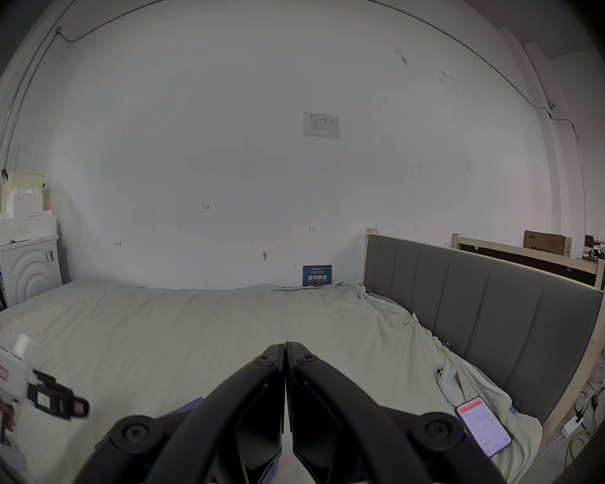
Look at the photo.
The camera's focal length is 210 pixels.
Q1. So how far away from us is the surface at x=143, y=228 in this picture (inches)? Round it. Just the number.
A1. 41

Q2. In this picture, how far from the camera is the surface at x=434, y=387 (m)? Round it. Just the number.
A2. 0.37

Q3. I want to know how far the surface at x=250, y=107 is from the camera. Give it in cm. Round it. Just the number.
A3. 108

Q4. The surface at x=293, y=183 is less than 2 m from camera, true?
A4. Yes

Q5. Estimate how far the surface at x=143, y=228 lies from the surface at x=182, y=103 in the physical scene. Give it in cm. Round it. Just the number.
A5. 82

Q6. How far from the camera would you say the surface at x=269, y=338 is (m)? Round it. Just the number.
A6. 0.63

